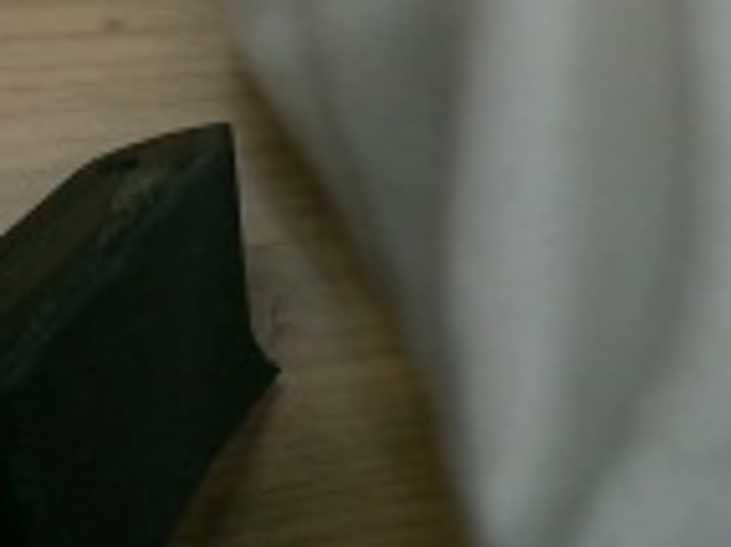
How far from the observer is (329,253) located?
97 mm

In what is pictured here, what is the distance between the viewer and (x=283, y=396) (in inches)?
3.89

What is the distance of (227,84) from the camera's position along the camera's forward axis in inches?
3.91

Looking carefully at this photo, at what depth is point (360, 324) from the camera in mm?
98

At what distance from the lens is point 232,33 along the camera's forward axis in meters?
0.10

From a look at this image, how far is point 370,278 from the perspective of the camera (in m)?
0.10

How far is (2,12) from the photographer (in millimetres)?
115

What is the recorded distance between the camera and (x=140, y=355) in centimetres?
7.8
